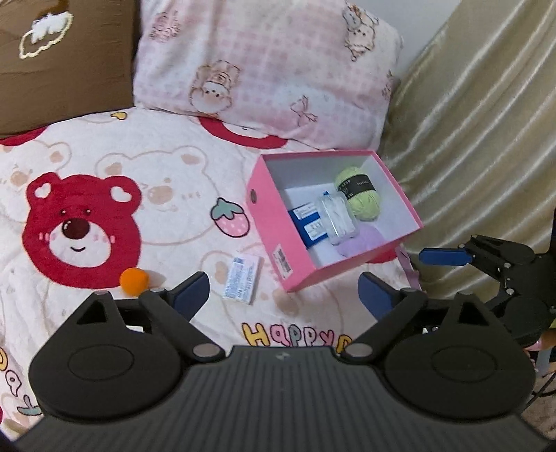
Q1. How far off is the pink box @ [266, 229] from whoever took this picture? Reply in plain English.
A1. Seen from the camera, the pink box @ [266, 229] lies at a depth of 0.422 m.

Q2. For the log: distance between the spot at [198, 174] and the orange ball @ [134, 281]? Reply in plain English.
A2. A string stretched from the spot at [198, 174] to the orange ball @ [134, 281] would measure 0.238 m.

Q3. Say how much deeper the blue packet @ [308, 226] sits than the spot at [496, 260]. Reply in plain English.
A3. The depth of the blue packet @ [308, 226] exceeds that of the spot at [496, 260] by 0.290 m.

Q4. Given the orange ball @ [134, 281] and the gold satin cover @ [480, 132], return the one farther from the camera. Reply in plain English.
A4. From the camera's viewpoint, the farther of the orange ball @ [134, 281] and the gold satin cover @ [480, 132] is the gold satin cover.

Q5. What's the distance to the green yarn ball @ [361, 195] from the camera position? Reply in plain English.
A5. The green yarn ball @ [361, 195] has a depth from the camera of 0.504 m.

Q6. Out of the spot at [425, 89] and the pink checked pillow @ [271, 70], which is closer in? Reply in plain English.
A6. Comparing how far the spot at [425, 89] and the pink checked pillow @ [271, 70] are from the camera, the nearer is the pink checked pillow @ [271, 70].

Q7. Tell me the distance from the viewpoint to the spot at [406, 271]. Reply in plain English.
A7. Along the camera's viewing axis, the spot at [406, 271] is 0.523 m out.

